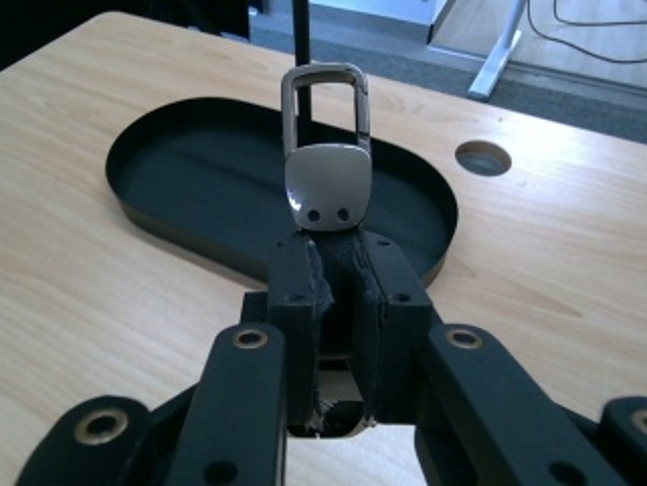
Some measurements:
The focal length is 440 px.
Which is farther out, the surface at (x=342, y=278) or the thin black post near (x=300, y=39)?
thin black post near (x=300, y=39)

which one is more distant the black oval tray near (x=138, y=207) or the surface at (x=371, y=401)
black oval tray near (x=138, y=207)

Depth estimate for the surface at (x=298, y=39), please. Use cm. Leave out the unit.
31

